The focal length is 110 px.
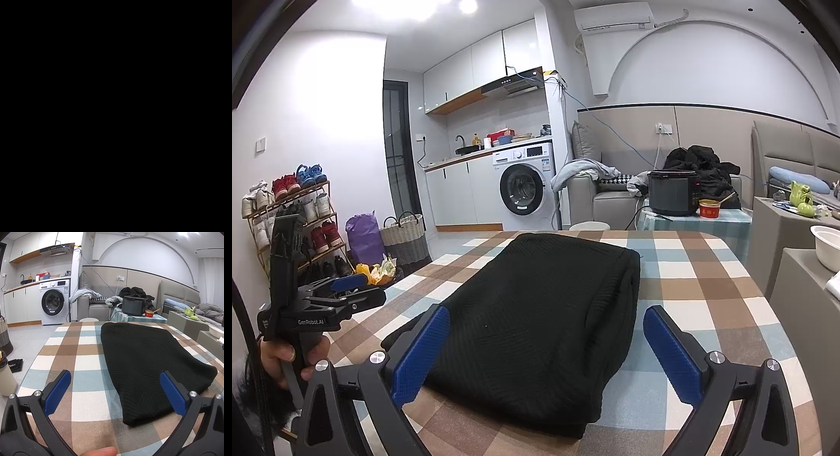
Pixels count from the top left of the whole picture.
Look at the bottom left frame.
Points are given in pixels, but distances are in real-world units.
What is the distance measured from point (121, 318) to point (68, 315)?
1470 millimetres

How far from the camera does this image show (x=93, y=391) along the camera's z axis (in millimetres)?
252

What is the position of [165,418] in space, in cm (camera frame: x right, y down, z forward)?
(12.2, 17.6, 17.8)

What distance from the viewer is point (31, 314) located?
2.19 meters

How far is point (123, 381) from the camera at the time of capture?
26.7 centimetres

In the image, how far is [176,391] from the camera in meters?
0.08

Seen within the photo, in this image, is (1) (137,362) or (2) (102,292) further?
(2) (102,292)

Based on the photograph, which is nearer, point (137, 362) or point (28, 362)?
point (137, 362)

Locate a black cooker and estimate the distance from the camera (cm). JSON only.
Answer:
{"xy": [133, 306], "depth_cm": 138.8}

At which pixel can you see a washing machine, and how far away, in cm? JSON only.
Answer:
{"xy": [54, 304], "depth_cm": 213.6}

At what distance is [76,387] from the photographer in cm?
25.2

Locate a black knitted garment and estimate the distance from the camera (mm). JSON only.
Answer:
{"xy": [149, 359], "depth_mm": 351}

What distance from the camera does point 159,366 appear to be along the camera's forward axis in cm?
32.3

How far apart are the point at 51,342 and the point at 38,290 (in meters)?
2.59

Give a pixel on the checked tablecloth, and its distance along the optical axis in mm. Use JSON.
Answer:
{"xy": [76, 352], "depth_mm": 398}

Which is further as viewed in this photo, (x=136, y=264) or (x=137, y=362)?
(x=136, y=264)

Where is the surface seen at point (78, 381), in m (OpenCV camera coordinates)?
(-0.094, 0.105, 0.274)

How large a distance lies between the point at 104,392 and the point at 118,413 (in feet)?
0.23

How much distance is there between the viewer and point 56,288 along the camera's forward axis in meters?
1.95

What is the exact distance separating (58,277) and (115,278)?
56.68 inches

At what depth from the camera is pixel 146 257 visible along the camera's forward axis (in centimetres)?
209.9
